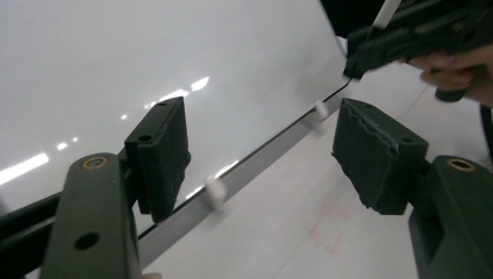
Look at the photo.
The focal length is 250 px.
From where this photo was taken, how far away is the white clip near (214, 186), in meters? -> Depth: 0.210 meters.
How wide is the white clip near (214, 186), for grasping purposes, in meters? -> My estimate is 0.015 meters.
